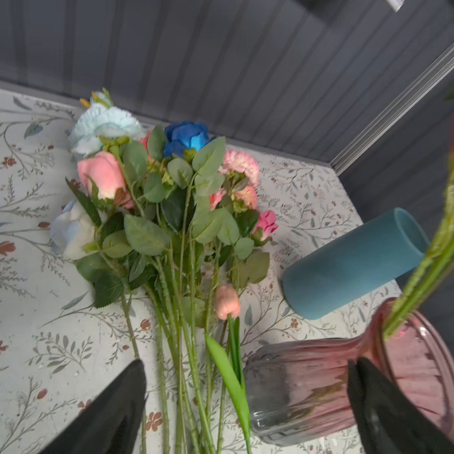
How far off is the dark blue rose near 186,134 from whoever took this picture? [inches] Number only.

12.3

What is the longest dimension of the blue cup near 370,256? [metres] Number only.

0.222

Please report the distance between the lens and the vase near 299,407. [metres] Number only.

0.249

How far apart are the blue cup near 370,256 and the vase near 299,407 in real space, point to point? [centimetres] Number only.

18.5

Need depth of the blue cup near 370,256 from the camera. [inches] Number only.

12.9

